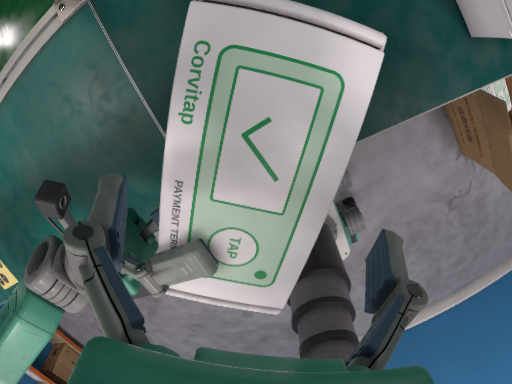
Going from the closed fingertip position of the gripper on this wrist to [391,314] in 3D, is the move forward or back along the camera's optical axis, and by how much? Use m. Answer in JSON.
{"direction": "back", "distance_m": 0.052}

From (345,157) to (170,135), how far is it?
92 millimetres

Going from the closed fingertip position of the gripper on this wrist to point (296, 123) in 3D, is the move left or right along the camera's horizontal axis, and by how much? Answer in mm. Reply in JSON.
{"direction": "right", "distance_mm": 20}

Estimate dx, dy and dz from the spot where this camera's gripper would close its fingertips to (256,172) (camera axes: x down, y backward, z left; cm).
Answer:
(-2.5, -1.4, 0.0)

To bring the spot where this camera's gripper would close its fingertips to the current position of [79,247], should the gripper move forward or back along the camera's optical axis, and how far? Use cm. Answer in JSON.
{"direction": "back", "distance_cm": 5.8}

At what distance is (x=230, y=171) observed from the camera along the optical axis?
140 millimetres

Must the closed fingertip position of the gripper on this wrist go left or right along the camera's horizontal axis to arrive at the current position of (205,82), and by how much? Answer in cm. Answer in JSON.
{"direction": "left", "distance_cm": 2.4}

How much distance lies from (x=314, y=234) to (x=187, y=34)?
131mm

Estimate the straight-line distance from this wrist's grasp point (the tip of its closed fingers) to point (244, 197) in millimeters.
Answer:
25

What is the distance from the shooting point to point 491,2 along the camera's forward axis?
0.15 meters

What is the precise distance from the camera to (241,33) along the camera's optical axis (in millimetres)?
107

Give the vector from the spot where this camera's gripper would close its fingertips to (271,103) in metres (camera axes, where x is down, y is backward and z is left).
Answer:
(-0.057, 0.003, -0.007)

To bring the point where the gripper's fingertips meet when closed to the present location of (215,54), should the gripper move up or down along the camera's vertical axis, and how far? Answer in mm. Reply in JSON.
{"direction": "up", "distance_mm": 79}

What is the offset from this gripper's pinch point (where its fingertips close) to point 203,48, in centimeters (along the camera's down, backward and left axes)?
(-8.2, 1.6, 2.5)

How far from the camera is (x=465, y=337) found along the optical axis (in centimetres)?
124.6

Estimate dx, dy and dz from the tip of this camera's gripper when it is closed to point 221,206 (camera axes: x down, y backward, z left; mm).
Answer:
(-7, -23, 19)

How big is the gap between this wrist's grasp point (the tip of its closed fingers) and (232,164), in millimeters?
34

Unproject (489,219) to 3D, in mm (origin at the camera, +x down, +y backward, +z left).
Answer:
(177, -1250, -1507)

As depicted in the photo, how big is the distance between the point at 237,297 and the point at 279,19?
178 millimetres

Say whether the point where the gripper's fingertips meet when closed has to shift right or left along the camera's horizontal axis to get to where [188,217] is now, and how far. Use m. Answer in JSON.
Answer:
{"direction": "left", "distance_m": 0.040}
